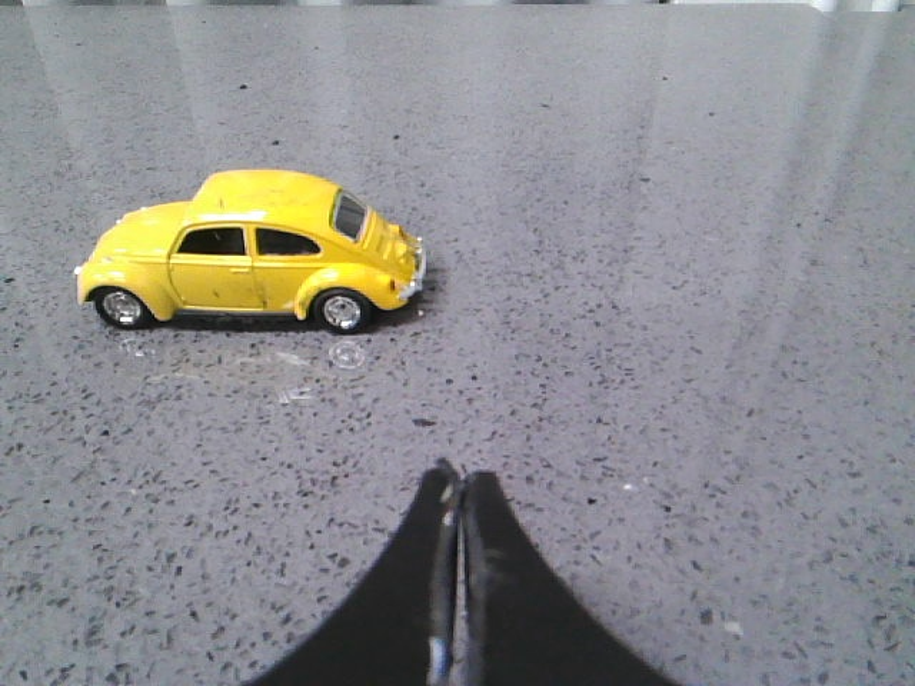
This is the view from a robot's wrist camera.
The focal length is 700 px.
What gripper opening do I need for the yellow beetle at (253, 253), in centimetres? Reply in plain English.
Maybe 4.8cm.
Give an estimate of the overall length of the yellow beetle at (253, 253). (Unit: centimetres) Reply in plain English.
About 10.8cm.
